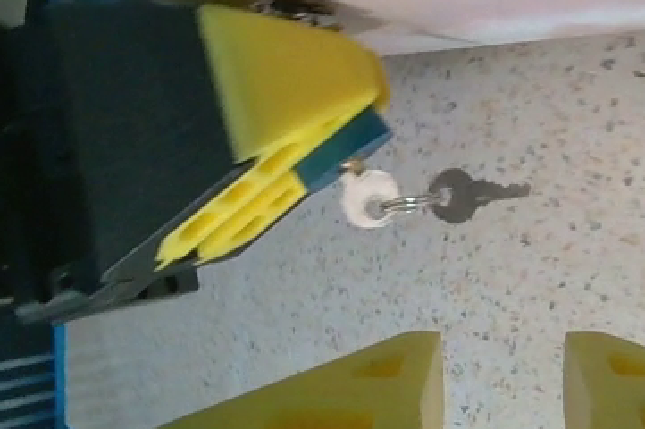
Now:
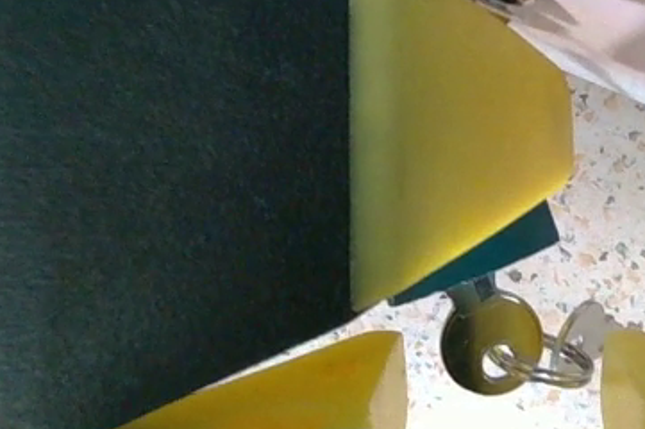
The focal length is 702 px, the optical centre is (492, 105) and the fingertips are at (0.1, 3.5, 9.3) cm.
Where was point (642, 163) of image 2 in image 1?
[524, 85]
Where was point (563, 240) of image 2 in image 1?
[497, 161]
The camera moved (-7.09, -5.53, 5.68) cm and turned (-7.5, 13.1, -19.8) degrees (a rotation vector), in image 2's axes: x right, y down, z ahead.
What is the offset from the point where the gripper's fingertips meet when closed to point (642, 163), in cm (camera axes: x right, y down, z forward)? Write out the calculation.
In image 1: (524, 85)
Lens distortion: small
With the camera's turn undone = (524, 85) rotated by (7.5, -13.1, 19.8) degrees = (386, -23)
Disparity in x = 386 − 642 = -256 px
Pixels from centre = 386 − 492 = -106 px
Depth = (focal length × move right − pixels from centre × move ahead) / disparity = (702 × (-7.09) − (-106) × 5.68) / (-256) = (-4977.18 − (-602.08)) / (-256) = -4375.1 / (-256) = 17.1 cm
Right of the camera = (x − centre x) × depth / focal length = (642 − 492) × 17.1 / 702 = 3.7 cm
Down from the camera = (y − centre y) × depth / focal length = (163 − 105) × 17.1 / 702 = 1.4 cm
From the fingertips = (right, down, depth) − fingertips = (3.7, 1.4, 17.1) − (0.1, 3.5, 9.3) = (3.6, -2.1, 7.8) cm
Between the fingers? no
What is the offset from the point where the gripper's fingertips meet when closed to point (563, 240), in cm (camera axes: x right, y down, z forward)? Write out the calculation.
In image 1: (497, 161)
Lens distortion: small
With the camera's turn undone = (497, 161) rotated by (7.5, -13.1, 19.8) degrees = (333, 41)
Disparity in x = 333 − 563 = -230 px
Pixels from centre = 333 − 492 = -159 px
Depth = (focal length × move right − pixels from centre × move ahead) / disparity = (702 × (-7.09) − (-159) × 5.68) / (-230) = (-4977.18 − (-903.12)) / (-230) = -4074.06 / (-230) = 17.7 cm
Right of the camera = (x − centre x) × depth / focal length = (563 − 492) × 17.7 / 702 = 1.8 cm
Down from the camera = (y − centre y) × depth / focal length = (240 − 105) × 17.7 / 702 = 3.4 cm
From the fingertips = (right, down, depth) − fingertips = (1.8, 3.4, 17.7) − (0.1, 3.5, 9.3) = (1.7, -0.1, 8.4) cm
Between the fingers? no
